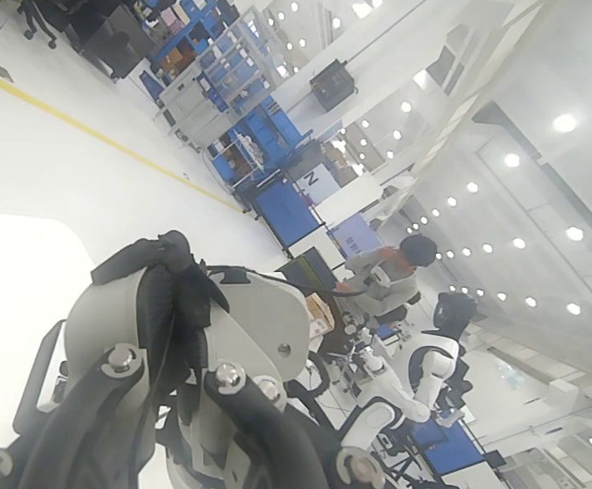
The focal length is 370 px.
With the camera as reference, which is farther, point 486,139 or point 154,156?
point 486,139

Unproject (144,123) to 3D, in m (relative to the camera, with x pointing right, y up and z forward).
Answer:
(-1.849, 1.466, 4.284)

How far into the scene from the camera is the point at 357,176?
759.5 cm

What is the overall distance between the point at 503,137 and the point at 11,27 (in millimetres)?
6835

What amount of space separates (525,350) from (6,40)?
8230 millimetres

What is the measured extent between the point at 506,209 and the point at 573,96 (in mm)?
1891

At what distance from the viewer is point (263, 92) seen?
5.999 m

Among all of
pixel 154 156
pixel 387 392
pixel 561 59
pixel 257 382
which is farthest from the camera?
pixel 561 59

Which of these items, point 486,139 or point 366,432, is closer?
point 366,432

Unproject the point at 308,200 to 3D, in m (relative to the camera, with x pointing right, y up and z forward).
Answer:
(0.091, 0.743, 6.922)

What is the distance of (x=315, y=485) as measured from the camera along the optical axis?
0.069 m

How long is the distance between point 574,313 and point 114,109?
7269 millimetres

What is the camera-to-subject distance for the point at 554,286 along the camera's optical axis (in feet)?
23.772

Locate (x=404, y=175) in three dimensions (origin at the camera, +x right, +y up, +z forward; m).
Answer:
(1.788, 1.205, 7.951)

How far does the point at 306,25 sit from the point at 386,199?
3.278m

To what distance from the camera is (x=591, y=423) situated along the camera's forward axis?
260.81 inches

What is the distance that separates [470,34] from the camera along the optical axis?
19.982 ft

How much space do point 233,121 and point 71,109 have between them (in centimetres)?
339.7

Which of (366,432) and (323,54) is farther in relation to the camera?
(323,54)

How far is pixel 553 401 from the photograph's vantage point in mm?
6812

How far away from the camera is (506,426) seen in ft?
21.999

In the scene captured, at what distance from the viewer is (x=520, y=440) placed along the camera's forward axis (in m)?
6.591

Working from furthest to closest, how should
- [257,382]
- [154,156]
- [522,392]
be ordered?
[522,392] → [154,156] → [257,382]
